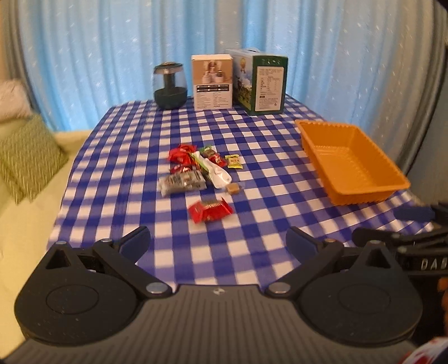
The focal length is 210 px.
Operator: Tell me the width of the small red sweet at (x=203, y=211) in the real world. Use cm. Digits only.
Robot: 3.2
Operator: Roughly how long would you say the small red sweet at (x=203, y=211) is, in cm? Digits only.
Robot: 7.0
